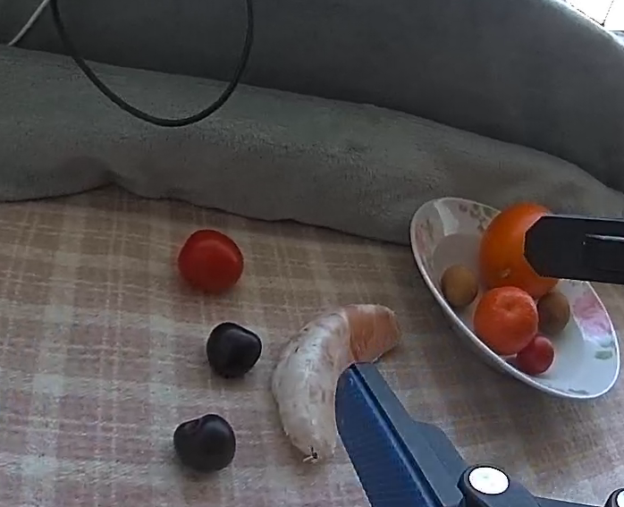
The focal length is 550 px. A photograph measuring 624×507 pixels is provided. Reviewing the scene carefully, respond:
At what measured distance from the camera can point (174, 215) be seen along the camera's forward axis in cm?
31.4

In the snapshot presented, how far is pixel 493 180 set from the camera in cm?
40.8

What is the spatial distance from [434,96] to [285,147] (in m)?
0.136

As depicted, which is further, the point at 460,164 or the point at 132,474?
the point at 460,164

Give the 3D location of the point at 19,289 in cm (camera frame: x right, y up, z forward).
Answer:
(-13.3, -1.8, 22.7)

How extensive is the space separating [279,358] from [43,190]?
0.156 m

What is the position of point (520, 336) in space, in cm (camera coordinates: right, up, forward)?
(12.5, -4.9, 30.7)

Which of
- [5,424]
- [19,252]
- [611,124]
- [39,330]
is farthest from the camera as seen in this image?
[611,124]

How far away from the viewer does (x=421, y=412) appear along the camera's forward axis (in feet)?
0.907

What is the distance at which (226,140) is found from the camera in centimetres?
29.5

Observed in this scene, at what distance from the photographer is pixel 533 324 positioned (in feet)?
1.017

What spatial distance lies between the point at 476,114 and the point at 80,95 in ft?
0.936

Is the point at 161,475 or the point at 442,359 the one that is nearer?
the point at 161,475

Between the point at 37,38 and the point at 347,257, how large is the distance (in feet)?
0.758

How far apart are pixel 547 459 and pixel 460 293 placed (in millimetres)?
116

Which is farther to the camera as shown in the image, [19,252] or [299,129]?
[299,129]

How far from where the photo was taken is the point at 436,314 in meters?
0.346

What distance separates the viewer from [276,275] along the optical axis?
31.2cm

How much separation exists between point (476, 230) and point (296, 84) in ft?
0.566

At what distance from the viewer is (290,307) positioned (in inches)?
11.68

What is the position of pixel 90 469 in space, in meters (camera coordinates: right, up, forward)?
(-0.078, -0.083, 0.182)

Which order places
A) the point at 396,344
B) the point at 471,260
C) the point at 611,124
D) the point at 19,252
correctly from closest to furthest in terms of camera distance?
the point at 19,252 < the point at 396,344 < the point at 471,260 < the point at 611,124

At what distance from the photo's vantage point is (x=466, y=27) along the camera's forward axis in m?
0.349
